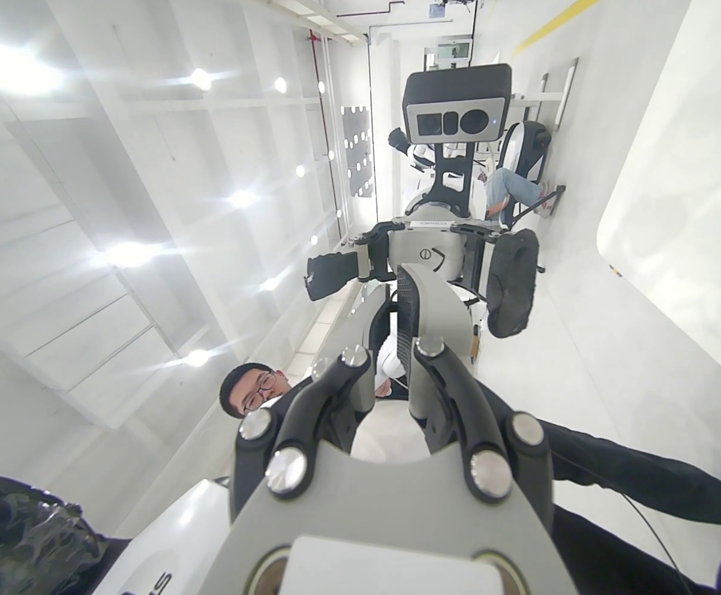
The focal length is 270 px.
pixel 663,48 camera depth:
0.97 meters
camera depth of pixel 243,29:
4.51 meters
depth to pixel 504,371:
2.89 meters
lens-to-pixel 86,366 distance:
3.54 meters
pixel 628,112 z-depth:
1.18 meters
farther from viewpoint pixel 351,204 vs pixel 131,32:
pixel 351,204
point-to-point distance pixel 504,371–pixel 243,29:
6.67 meters
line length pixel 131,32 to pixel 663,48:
5.32 meters
